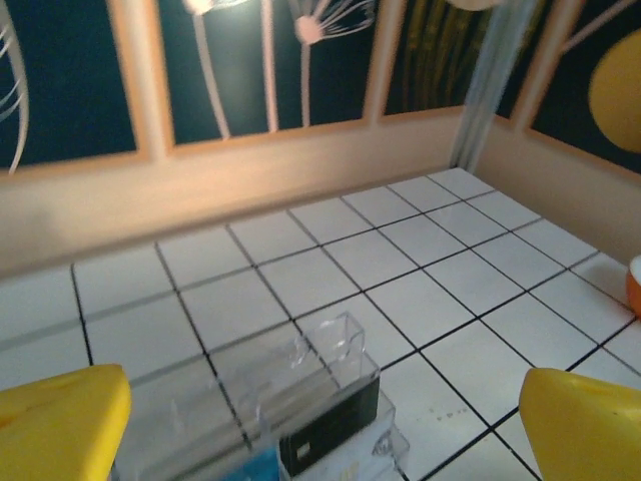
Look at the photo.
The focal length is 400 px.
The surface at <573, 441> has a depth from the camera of 77 mm.
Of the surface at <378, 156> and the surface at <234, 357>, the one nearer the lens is the surface at <234, 357>.
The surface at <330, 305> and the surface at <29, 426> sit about 410 mm from each other.
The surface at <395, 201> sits 670 mm from the camera.
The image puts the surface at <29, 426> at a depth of 65 mm.
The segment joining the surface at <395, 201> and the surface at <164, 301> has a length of 400 mm.
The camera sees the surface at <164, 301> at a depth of 448 mm.
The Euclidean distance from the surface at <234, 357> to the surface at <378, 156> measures 458 mm.
